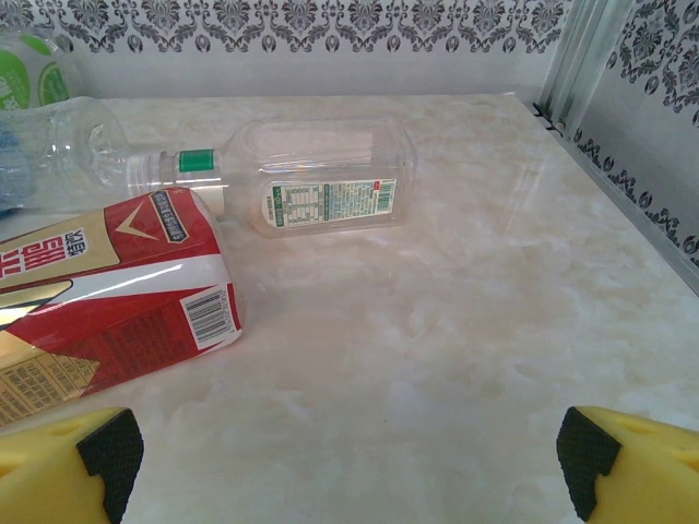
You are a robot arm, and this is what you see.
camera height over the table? 7.1 inches
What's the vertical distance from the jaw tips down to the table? 3.5 inches
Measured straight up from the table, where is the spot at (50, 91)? 0.9 inches
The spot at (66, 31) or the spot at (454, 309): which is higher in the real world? the spot at (66, 31)
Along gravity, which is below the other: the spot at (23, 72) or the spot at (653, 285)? the spot at (653, 285)
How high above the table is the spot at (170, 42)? 1.7 inches
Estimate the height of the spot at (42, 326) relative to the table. 2.2 inches
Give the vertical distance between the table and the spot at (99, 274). 2.5 inches
